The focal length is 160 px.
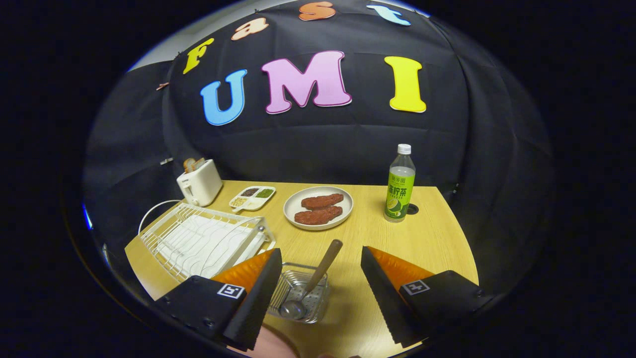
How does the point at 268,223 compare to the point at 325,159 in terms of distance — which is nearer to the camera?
the point at 268,223

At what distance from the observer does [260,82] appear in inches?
19.97

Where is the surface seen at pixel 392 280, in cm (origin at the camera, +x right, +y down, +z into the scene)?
(4.6, 7.0, 8.1)

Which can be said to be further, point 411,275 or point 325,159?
point 325,159

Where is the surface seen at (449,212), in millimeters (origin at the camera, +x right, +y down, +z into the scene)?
(364, 86, 351)

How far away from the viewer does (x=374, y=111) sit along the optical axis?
0.520m

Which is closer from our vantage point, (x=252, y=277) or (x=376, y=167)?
(x=252, y=277)

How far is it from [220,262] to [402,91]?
0.828 metres

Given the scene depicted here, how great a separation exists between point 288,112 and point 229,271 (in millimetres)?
628

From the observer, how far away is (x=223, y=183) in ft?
2.427

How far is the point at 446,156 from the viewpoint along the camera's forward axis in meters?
0.548

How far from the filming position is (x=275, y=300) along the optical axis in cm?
18.6

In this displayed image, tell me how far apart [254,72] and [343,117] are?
46.0 cm

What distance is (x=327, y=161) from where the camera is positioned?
64.3 centimetres

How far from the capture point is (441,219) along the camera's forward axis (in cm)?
33.5

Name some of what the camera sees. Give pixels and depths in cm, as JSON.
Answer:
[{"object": "white toaster", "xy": [199, 182], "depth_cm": 49.0}, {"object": "divided condiment tray", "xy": [252, 197], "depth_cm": 53.2}, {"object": "green-labelled bottle", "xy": [399, 186], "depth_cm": 31.9}, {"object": "desk", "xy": [437, 238], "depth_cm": 28.3}]

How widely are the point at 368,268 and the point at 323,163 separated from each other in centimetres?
56.5

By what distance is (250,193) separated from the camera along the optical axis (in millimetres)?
568
